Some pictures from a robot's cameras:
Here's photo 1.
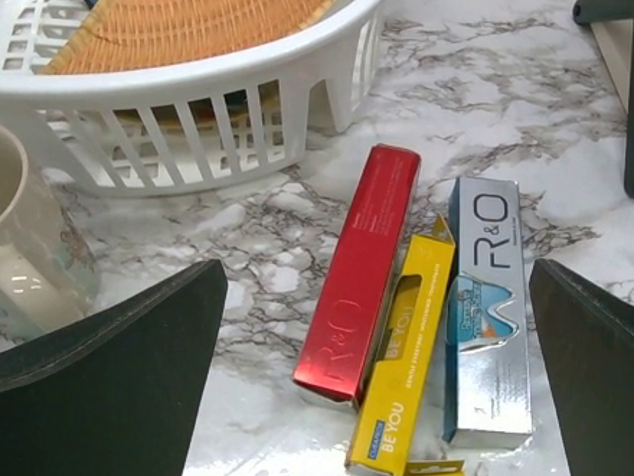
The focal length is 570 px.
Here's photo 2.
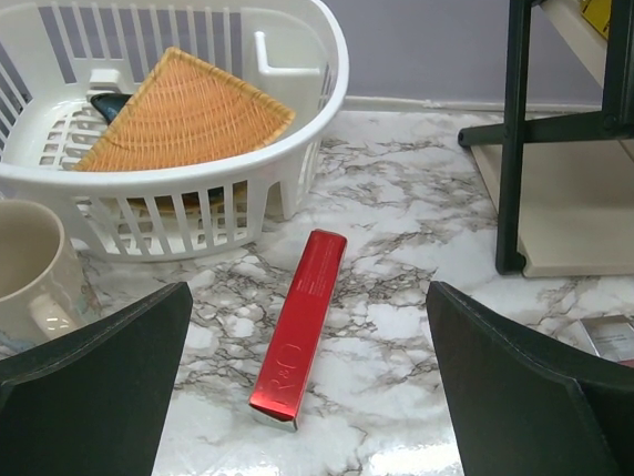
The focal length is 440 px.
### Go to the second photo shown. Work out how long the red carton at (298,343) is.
About 18.8 cm.

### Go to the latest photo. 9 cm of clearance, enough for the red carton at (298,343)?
yes

